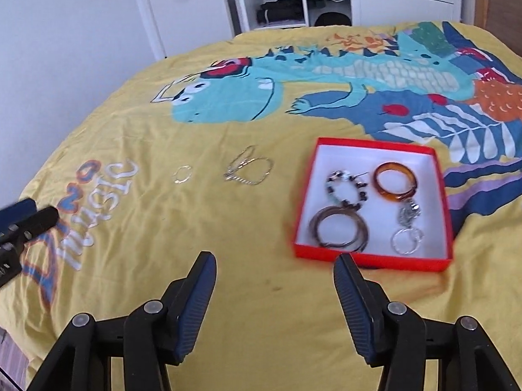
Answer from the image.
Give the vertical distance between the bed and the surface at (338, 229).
0.0 cm.
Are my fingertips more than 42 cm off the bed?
No.
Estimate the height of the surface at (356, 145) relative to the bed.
2.2 cm.
